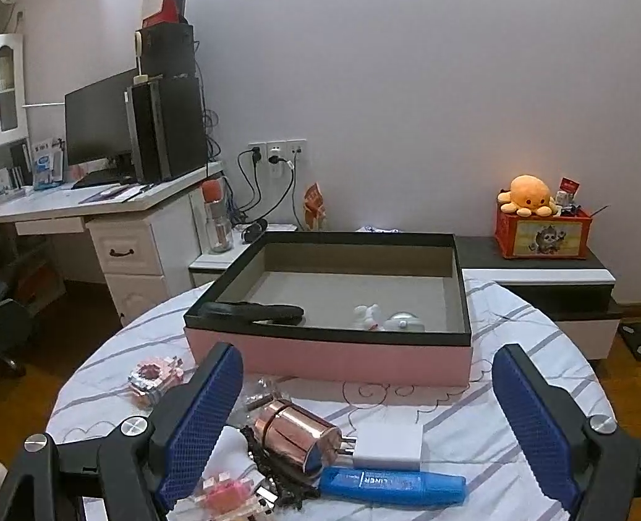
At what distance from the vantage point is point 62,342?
63.74 inches

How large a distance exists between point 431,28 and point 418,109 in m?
0.308

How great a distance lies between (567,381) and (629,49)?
4.696 ft

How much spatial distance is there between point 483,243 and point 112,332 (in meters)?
1.746

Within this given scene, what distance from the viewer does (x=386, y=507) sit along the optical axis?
0.216 meters

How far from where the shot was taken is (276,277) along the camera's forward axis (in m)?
0.543

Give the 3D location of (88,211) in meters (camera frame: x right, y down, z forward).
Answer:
(-0.789, -0.157, 1.112)

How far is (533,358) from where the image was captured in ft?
1.058

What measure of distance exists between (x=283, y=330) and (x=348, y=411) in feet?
0.300

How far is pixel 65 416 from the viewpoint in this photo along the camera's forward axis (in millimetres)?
300

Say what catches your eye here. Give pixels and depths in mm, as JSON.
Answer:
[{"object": "box", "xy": [330, 351], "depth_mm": 331}, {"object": "copper cylinder", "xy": [296, 435], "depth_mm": 245}, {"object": "block animal", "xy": [237, 509], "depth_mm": 196}, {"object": "blue highlighter", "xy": [395, 486], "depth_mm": 220}, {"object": "stapler", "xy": [256, 313], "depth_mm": 356}, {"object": "white charger block", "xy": [392, 444], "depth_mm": 246}]

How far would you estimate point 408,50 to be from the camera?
3.814ft

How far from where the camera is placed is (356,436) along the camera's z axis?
281mm

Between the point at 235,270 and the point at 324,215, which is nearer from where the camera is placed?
the point at 235,270

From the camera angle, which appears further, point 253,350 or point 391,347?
point 253,350

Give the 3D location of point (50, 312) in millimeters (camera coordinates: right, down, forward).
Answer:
(-1693, 329, 1924)

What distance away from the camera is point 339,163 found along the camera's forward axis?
1400 millimetres

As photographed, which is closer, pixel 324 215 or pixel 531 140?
pixel 531 140
